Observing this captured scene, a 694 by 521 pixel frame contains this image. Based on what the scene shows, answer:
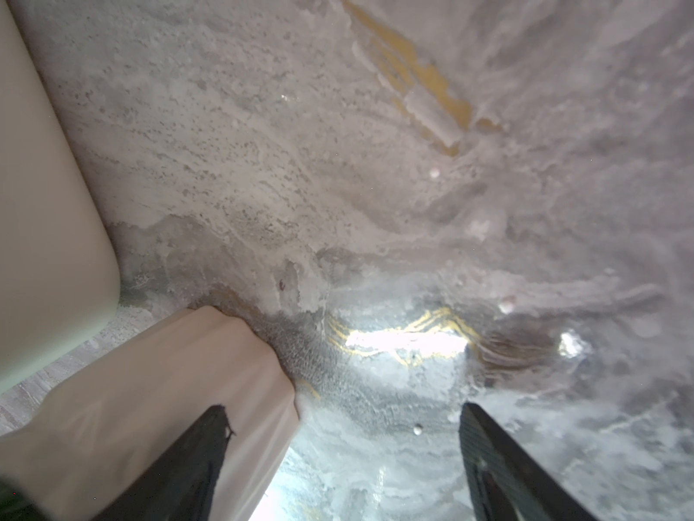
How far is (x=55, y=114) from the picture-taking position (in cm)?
13.8

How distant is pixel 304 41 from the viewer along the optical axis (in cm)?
8.9

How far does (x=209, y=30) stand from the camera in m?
0.10

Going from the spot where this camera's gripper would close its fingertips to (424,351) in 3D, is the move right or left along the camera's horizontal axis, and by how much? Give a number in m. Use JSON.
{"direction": "right", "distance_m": 0.031}

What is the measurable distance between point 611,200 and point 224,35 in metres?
0.13

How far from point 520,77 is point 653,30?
0.081 ft

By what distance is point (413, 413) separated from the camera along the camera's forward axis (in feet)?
0.40

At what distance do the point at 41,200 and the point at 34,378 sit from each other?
0.881ft

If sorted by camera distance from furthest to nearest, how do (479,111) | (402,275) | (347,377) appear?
(347,377) > (402,275) > (479,111)

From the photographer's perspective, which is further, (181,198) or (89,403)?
(181,198)

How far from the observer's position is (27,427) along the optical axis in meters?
0.09

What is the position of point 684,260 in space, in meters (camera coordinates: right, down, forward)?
(0.083, 0.000, 0.074)

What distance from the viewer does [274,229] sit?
0.384 feet

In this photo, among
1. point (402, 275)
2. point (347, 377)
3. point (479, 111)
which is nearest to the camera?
point (479, 111)

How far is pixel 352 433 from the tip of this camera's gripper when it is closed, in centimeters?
5.1

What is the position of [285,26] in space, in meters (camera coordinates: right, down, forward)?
(-0.020, -0.068, 0.090)

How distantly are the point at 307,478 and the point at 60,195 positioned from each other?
0.606 ft

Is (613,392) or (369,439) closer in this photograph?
(613,392)

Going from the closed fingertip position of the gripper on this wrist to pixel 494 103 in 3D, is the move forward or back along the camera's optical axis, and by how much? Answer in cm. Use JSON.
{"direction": "back", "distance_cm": 1.8}

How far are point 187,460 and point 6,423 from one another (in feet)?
1.76

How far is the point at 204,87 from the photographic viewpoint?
0.352 feet

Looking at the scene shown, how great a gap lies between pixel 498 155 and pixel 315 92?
0.06 metres

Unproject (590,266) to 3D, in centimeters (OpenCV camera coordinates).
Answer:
(6.7, 0.2, 8.2)

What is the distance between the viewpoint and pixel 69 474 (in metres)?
0.08

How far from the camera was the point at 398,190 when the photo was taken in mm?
94

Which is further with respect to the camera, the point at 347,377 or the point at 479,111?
the point at 347,377

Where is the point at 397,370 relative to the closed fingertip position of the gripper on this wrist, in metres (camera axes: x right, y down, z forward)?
(0.022, -0.009, 0.021)
